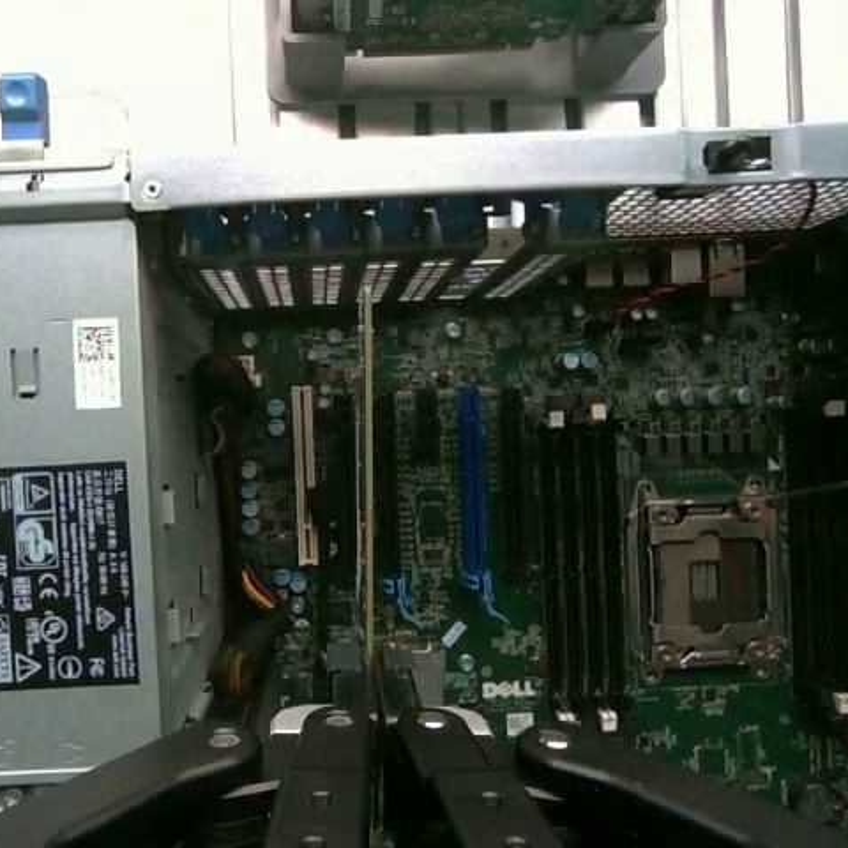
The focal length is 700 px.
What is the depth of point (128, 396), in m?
0.198
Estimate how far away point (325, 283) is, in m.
0.284
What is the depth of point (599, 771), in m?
0.087
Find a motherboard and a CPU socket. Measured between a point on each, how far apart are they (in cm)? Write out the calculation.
Motherboard: pixel (628, 484), depth ≈ 34.4 cm
CPU socket: pixel (705, 590), depth ≈ 34.2 cm
Offset across the image ≈ 6.5 cm
Depth offset = 34.4 - 34.2 = 0.2 cm
Straight-line distance = √(offset across the image² + depth offset²) = √(6.5² + 0.2²) = 6.5 cm
